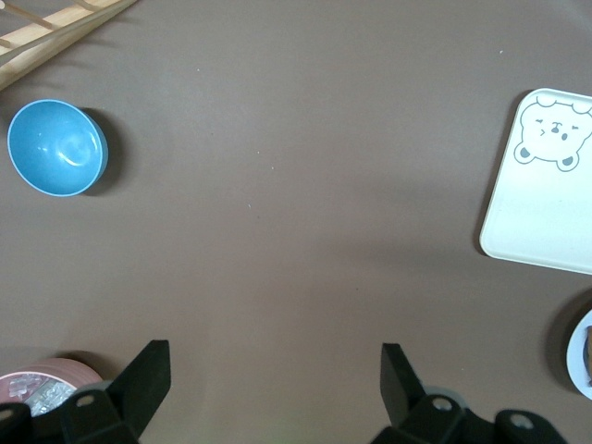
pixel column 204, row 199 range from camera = 57.4 centimetres.
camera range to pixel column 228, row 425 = 66.2 centimetres.
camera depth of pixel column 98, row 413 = 9.9 centimetres.
